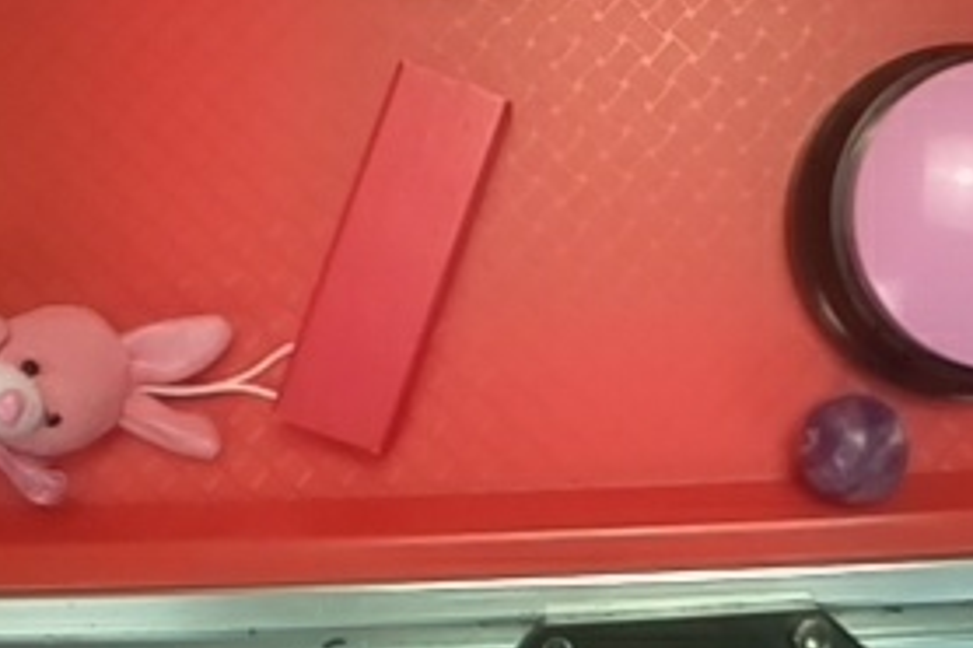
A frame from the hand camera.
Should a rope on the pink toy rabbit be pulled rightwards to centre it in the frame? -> yes
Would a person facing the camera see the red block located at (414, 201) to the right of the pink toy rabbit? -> no
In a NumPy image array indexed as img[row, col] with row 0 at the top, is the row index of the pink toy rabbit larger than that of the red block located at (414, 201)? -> yes
